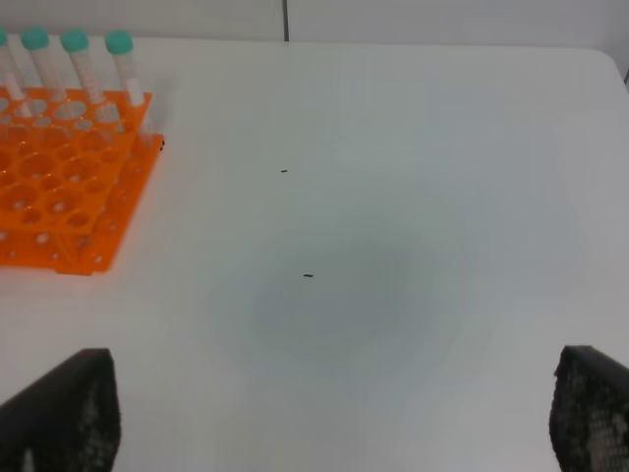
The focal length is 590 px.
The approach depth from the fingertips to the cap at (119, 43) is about 40.1 centimeters.
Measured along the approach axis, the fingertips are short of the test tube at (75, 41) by 40.4 centimeters.
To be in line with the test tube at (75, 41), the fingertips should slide 19.3 centimeters left.
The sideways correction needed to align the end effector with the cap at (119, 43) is 15.7 centimeters left.
